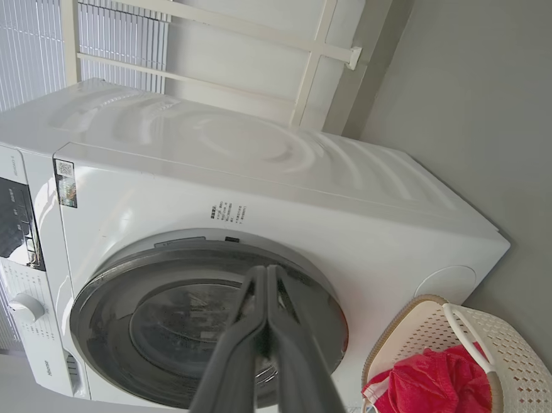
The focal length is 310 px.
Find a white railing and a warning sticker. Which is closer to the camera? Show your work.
White railing: at (314, 46), depth ≈ 103.5 cm
Warning sticker: at (227, 212), depth ≈ 41.2 cm
Depths: 41.2 < 103.5
Answer: warning sticker
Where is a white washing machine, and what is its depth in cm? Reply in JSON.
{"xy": [152, 192], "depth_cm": 39.1}
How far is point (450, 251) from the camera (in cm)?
45.2
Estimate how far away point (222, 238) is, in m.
0.414
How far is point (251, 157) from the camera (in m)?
0.483
